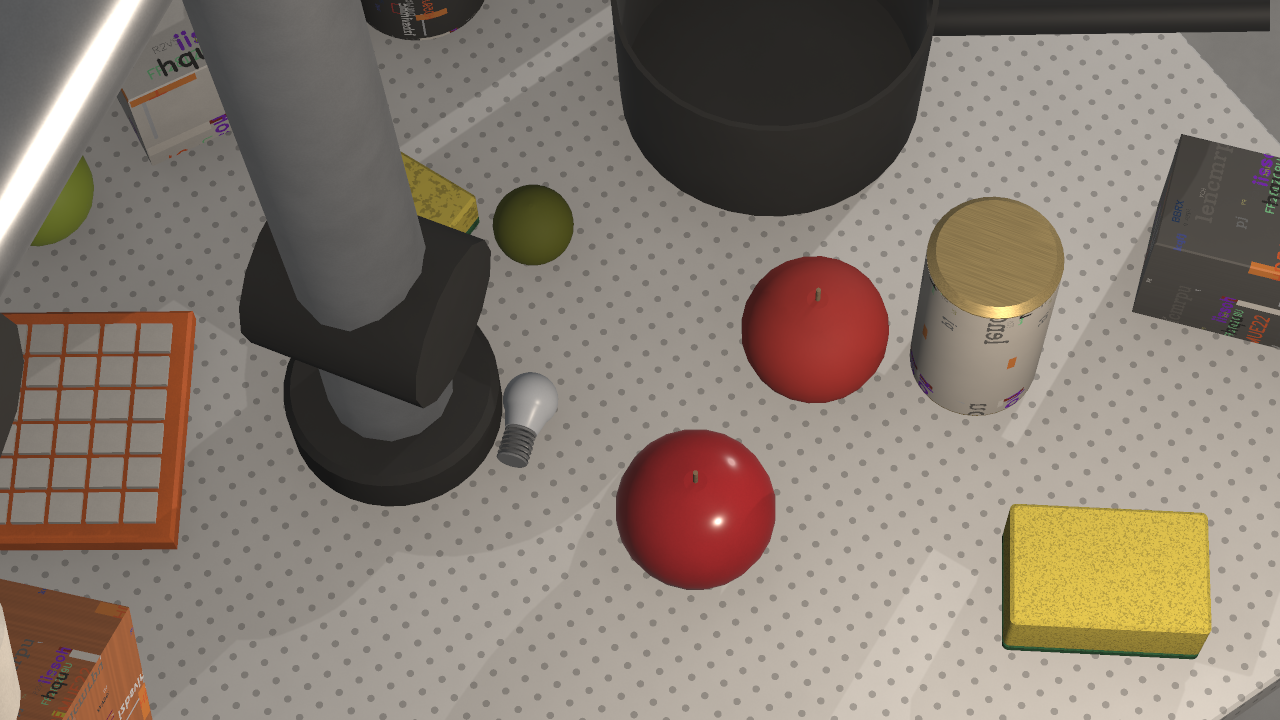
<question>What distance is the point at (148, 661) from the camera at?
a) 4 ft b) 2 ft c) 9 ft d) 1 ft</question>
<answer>a</answer>
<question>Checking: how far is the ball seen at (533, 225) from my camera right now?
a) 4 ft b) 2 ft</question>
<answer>a</answer>
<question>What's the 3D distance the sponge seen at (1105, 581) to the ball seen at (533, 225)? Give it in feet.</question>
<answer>1 ft</answer>
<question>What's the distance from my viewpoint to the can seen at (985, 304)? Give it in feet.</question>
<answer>4 ft</answer>
